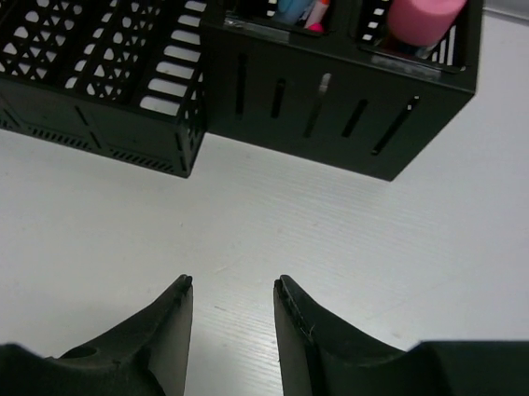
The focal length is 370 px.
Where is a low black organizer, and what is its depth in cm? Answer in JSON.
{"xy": [328, 98], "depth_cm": 27.0}
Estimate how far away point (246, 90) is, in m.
0.29
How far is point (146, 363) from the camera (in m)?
0.07
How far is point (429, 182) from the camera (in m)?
0.35
